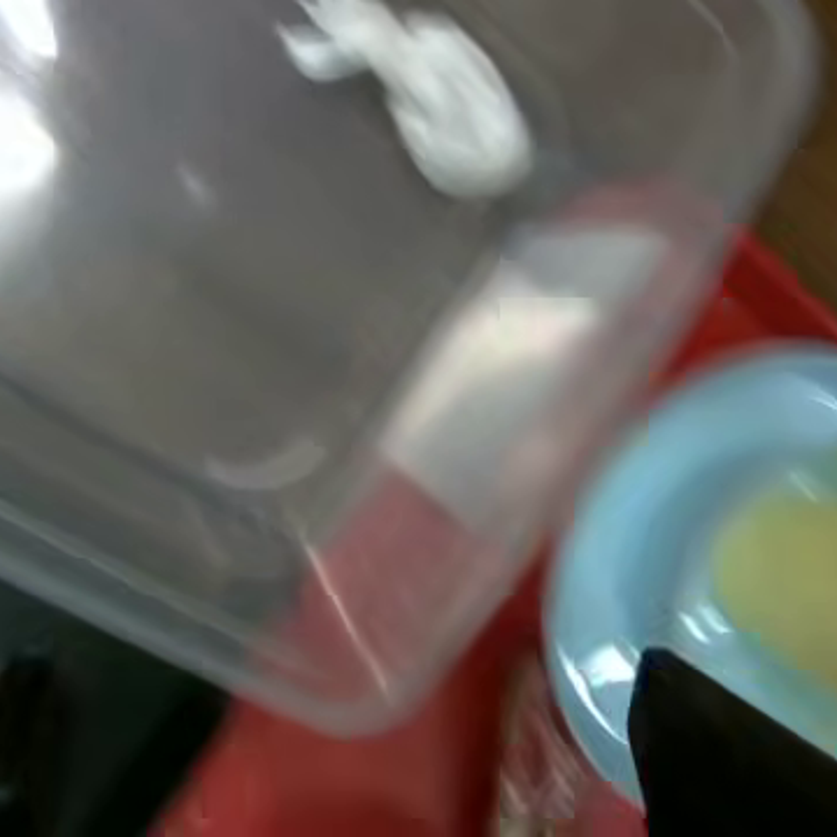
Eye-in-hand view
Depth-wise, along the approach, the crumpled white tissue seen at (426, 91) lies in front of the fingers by 0.167 m.
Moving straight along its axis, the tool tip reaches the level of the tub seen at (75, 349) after 0.147 m.
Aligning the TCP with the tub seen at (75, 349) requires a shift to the left.
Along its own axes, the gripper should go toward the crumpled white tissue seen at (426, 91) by 0.022 m to the right and 0.062 m up.
